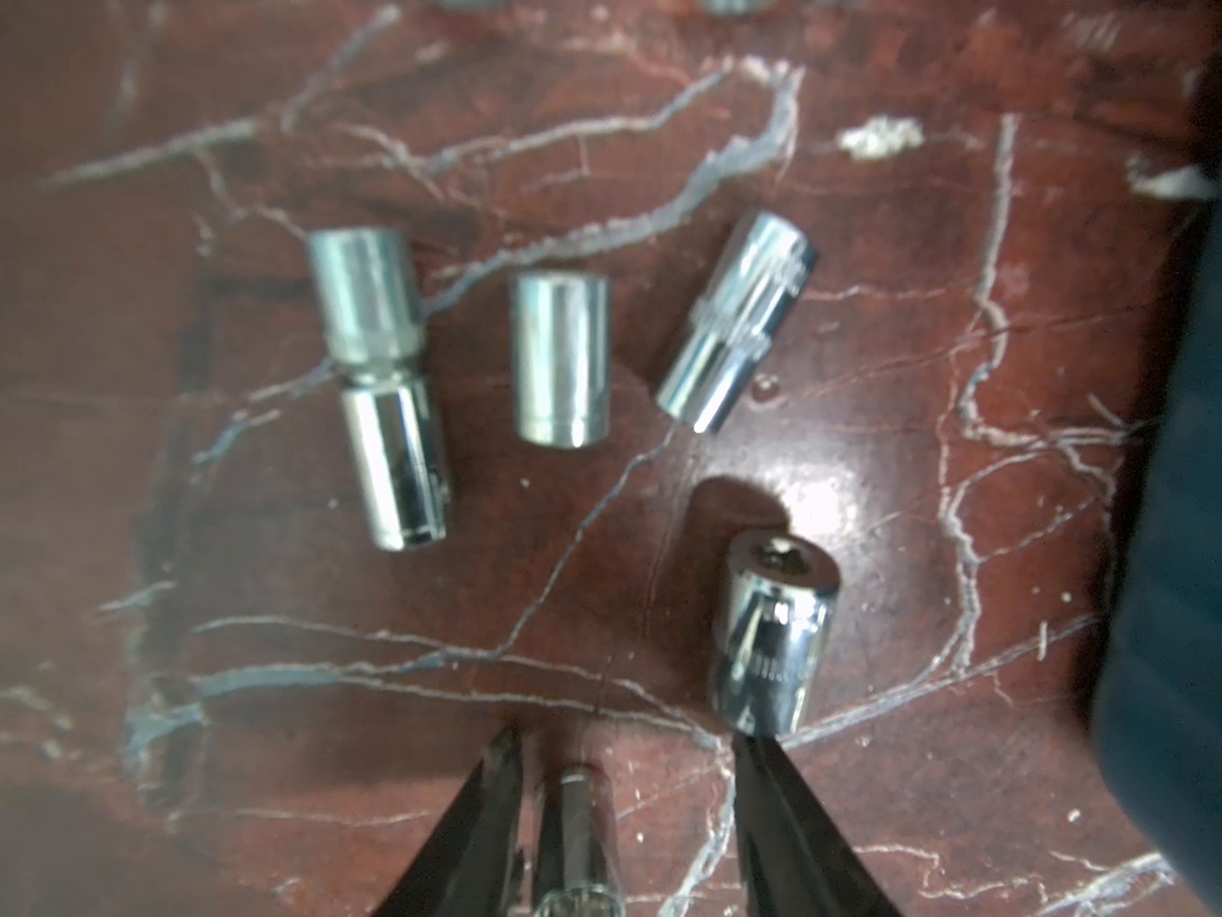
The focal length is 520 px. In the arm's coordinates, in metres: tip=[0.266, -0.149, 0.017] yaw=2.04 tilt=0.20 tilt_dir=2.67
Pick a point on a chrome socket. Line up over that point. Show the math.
Chrome socket: at (767, 259)
Going straight down, the gripper lands at: (629, 731)
Offset right in the picture: about 0.015 m
Offset up in the picture: about 0.079 m
Picture right, in the arm's axes = (cos(yaw), sin(yaw)) = (cos(2.04), sin(2.04)) = (-0.452, 0.892)
Picture up, in the arm's axes = (-sin(yaw), cos(yaw)) = (-0.892, -0.452)
Move = offset right * picture right + offset up * picture up = 0.015 * (-0.452, 0.892) + 0.079 * (-0.892, -0.452) = (-0.077, -0.022) m
Goal = tip + move = (0.266, -0.149) + (-0.077, -0.022) = (0.189, -0.171) m
Distance to move = sqrt((-0.077)^2 + (-0.022)^2) = 0.080 m
Already lined up (within 0.02 m)? 0.080 >= 0.02, so no
